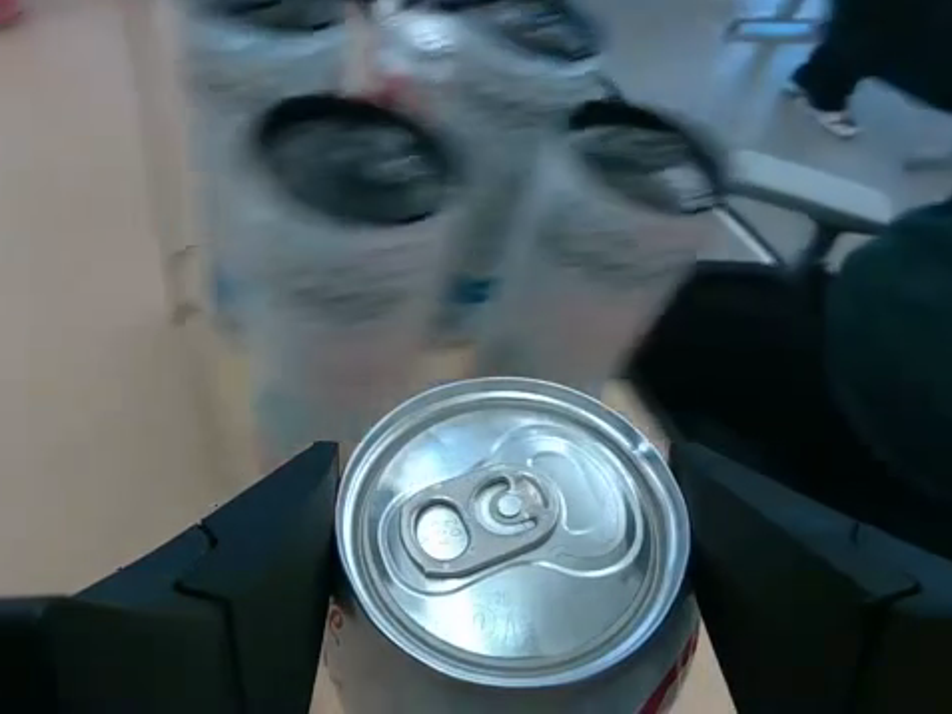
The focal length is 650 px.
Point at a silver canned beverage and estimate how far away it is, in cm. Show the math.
Position in the image: (513, 611)
Edges: (338, 546), (687, 546)
Span in the image = 687 − 338 = 349 px
True span ≈ 5.0 cm
Depth = focal length × true span ÷ span in the image = 650 × 5.0 ÷ 349 = 9.3 cm
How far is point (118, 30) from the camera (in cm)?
56.5
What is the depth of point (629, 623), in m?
0.087
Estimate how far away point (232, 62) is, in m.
0.197
